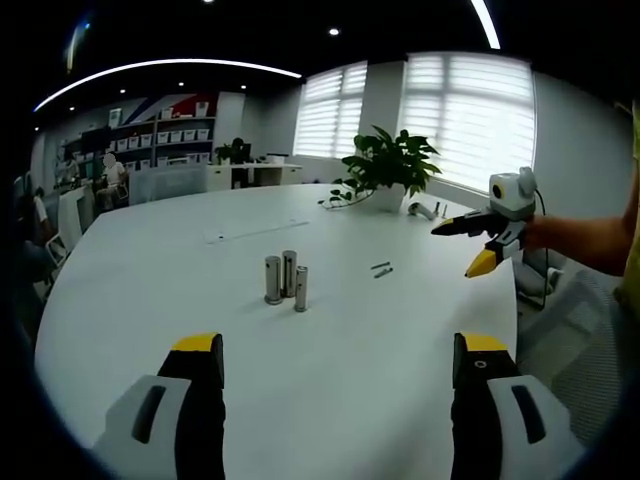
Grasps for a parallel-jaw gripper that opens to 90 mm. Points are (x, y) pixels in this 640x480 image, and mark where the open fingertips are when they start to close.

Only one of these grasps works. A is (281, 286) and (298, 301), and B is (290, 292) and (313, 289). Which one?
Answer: B

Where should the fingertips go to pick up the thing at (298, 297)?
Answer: [[287, 289], [315, 290]]

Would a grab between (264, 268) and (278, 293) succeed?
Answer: Yes

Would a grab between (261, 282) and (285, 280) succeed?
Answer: Yes

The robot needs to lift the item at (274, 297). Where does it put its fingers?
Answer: [[254, 273], [293, 287]]

